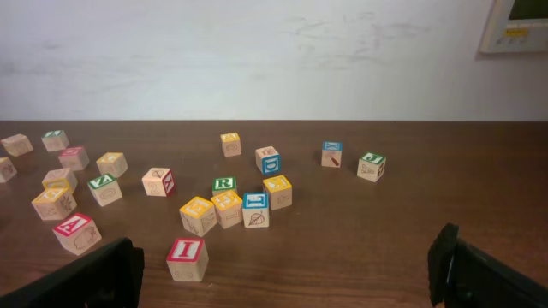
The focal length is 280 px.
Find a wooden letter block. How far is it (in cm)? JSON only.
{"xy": [54, 204], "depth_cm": 35.6}
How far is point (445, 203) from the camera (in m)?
0.367
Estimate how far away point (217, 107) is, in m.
0.633
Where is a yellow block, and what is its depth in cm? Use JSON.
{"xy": [227, 199], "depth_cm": 34.3}
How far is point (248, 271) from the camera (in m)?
0.288
